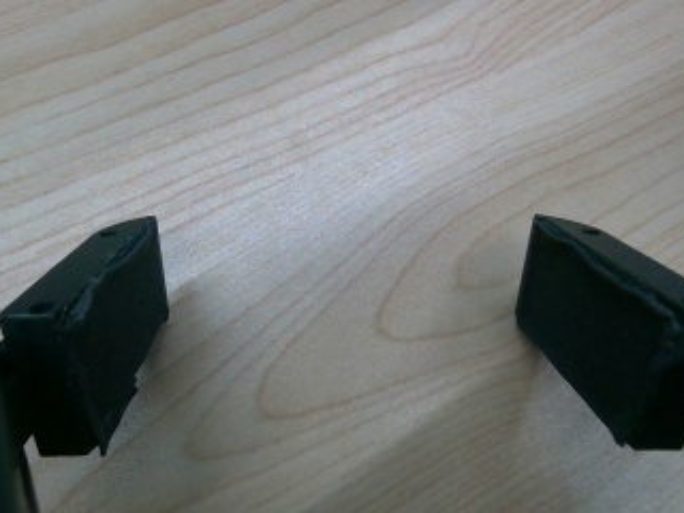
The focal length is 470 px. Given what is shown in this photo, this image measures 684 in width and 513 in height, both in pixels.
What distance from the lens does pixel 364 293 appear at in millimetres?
105

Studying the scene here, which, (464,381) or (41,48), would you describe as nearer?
(464,381)

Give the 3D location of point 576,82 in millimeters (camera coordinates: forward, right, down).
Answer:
(136, 66, -50)

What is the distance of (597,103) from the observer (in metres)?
0.133

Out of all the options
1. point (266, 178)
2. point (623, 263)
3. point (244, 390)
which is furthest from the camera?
point (266, 178)

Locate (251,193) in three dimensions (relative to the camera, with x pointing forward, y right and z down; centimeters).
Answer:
(11.4, -2.3, -1.6)

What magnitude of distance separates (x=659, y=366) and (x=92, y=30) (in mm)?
158

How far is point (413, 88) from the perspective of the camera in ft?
0.429

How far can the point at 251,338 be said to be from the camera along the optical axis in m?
0.099

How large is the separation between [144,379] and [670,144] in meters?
0.144

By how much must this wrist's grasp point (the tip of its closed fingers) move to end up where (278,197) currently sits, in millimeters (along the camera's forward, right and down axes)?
(6, -13, -10)

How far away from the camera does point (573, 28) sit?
0.145 m

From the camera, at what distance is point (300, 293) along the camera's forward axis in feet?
0.340

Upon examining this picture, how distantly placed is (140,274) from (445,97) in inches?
3.73

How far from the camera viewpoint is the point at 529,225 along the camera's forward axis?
0.115m

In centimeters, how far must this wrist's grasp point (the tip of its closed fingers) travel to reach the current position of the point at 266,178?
2.4

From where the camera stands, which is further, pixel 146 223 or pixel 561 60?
pixel 561 60

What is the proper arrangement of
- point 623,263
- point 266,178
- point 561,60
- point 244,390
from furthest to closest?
point 561,60 > point 266,178 > point 244,390 > point 623,263

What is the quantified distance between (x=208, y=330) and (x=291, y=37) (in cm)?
9.0

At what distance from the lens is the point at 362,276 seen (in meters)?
0.106

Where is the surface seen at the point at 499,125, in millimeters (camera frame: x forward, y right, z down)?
(127, 42, -35)

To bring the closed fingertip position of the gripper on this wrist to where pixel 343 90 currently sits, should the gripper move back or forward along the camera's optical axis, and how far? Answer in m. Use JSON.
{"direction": "forward", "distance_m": 0.021}

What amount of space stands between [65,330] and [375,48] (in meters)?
0.115

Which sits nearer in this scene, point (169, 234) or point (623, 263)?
point (623, 263)

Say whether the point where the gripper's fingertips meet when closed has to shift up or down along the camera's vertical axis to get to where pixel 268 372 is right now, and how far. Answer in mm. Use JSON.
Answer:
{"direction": "down", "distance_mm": 29}

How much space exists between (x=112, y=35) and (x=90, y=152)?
0.139 feet

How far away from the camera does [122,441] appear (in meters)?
0.088
